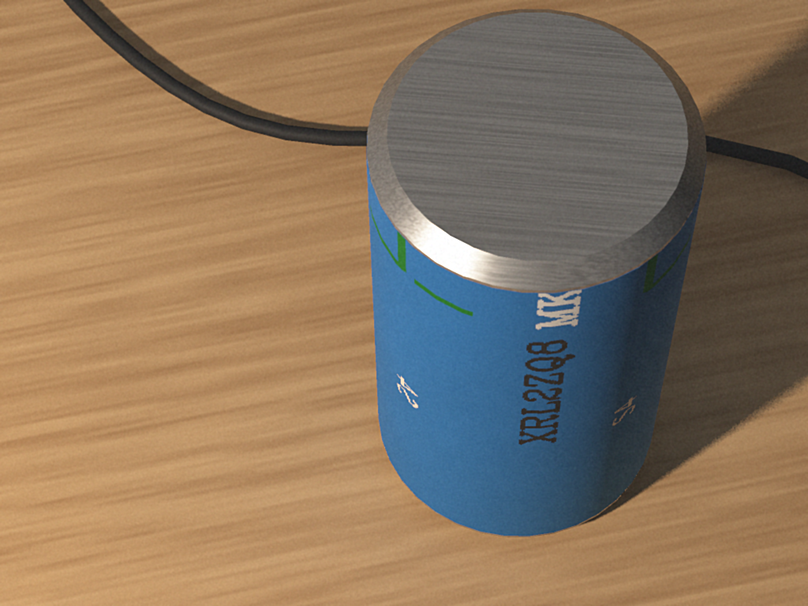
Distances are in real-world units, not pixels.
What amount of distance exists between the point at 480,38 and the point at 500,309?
0.056 m

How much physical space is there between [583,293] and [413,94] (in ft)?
0.172

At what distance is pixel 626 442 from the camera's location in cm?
47.3

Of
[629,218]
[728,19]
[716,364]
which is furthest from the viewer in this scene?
[728,19]

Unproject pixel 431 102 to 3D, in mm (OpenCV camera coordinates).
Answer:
(5, -39, 414)

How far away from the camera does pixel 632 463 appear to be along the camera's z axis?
0.490 metres

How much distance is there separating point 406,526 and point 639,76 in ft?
0.450

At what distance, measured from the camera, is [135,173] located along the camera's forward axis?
1.815 ft

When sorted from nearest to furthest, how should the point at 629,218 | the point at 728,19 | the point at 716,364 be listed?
the point at 629,218
the point at 716,364
the point at 728,19

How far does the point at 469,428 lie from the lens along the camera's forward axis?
453mm

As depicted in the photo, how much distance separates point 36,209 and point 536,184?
0.186 m

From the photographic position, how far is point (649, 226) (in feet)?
1.313

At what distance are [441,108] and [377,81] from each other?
155 millimetres

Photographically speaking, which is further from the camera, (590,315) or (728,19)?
(728,19)

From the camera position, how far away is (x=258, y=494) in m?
0.507

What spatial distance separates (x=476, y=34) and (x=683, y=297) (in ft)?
0.440

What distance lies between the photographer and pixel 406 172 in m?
0.406

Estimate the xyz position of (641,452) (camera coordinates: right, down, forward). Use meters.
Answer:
(0.055, 0.035, 0.493)

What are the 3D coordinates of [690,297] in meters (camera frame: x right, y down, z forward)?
(0.072, -0.001, 0.533)

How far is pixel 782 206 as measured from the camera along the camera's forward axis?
0.546 meters

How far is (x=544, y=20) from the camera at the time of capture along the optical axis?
424mm

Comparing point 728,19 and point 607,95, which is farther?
point 728,19

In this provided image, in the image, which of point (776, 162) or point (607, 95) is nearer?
point (607, 95)
